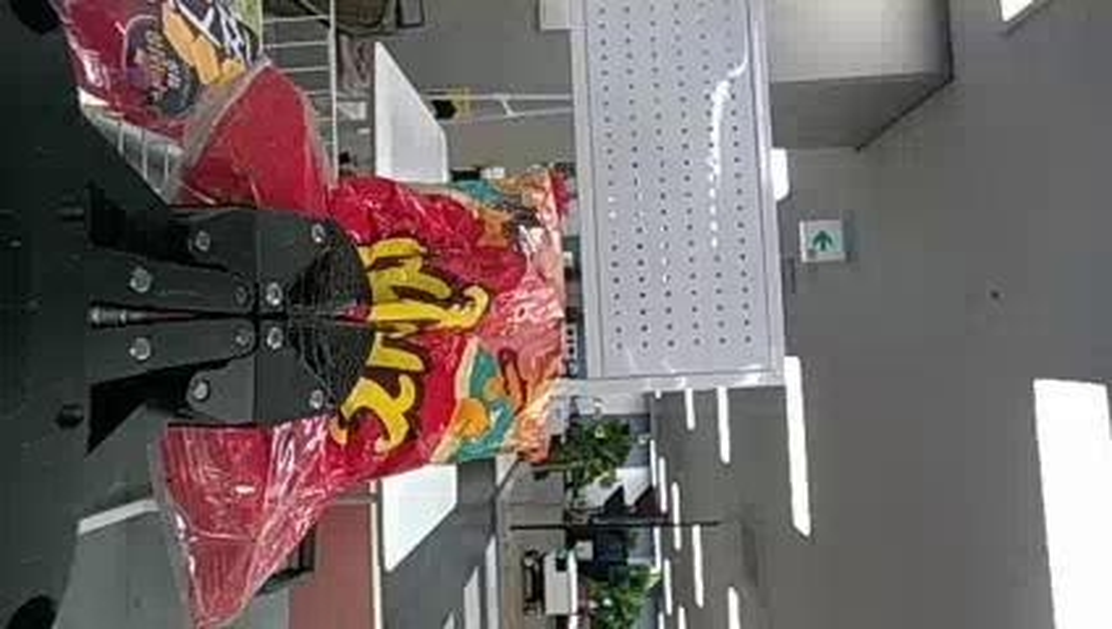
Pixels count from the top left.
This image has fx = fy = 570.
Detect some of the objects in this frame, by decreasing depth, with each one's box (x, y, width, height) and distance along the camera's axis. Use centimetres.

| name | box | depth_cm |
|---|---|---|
| green exit sign | [800, 220, 47, 42] | 312.3 |
| white table | [370, 42, 78, 141] | 152.1 |
| white perforated metal panel | [574, 0, 208, 385] | 56.4 |

